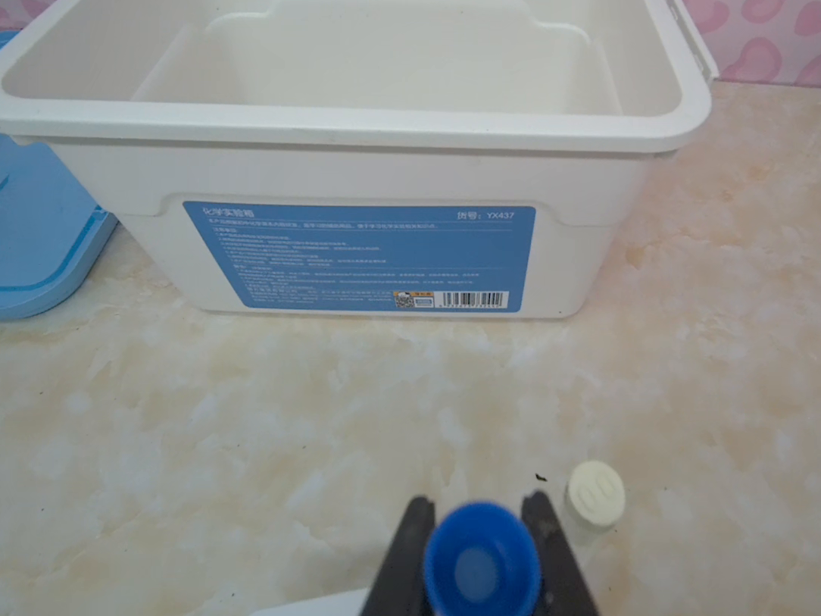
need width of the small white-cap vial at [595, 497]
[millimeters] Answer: about 16 mm
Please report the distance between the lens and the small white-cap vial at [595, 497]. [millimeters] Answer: about 130 mm
